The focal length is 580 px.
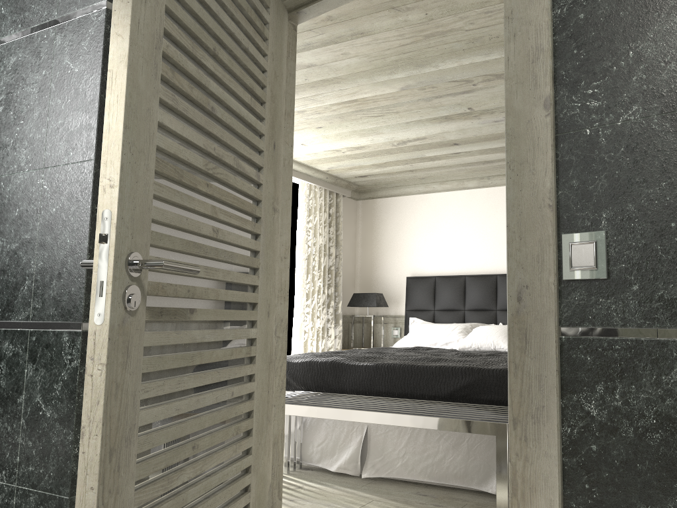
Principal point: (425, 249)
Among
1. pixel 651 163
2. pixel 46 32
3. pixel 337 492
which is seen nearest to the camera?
pixel 651 163

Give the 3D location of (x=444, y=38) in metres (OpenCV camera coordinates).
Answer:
(0.12, -1.28, 3.50)

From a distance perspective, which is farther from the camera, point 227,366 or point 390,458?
point 390,458

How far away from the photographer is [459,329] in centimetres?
637

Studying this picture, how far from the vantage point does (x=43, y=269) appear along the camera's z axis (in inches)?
79.6

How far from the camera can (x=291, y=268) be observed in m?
6.73

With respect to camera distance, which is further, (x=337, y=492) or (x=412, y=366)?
(x=412, y=366)

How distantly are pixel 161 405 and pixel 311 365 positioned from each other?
285 cm

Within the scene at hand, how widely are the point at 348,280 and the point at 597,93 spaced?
621cm

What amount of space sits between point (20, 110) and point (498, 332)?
4444 mm

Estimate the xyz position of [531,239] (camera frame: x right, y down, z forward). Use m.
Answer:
(0.31, -0.03, 1.66)

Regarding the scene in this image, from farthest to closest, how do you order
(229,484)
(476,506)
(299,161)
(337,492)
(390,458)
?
(299,161), (390,458), (337,492), (476,506), (229,484)

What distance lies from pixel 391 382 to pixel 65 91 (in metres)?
2.70

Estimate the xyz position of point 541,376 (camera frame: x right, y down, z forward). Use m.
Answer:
(0.32, 0.35, 1.61)

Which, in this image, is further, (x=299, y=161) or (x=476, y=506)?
(x=299, y=161)

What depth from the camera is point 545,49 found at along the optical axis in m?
1.70

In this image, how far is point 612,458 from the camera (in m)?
1.49

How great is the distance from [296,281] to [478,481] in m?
3.58

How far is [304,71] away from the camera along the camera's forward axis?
399 centimetres

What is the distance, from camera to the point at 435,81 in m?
4.15

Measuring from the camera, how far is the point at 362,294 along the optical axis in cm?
716

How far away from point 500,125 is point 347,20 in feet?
6.85

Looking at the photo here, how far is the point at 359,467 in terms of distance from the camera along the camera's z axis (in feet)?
13.2
